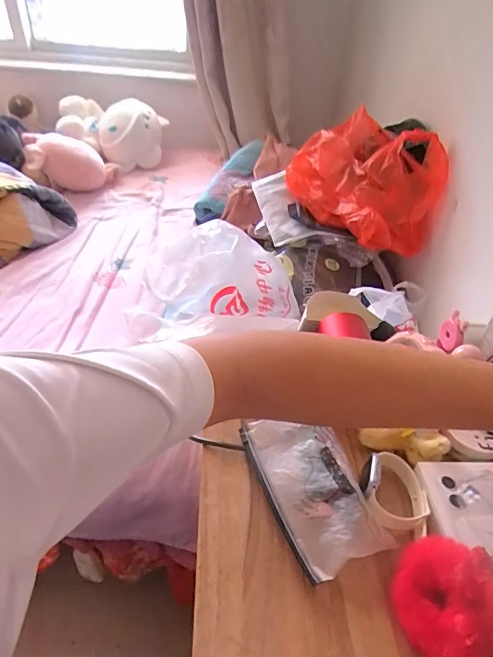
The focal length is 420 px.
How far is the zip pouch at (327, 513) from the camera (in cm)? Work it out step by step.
Endpoints: (245, 421), (329, 580)
Real size ≈ 18.1 cm
Size in pixels = √((329 − 245)² + (580 − 421)²) = 180 px
Distance from the camera = focal length × real size / size in pixels = 420 × 18.1 / 180 = 42.2 cm
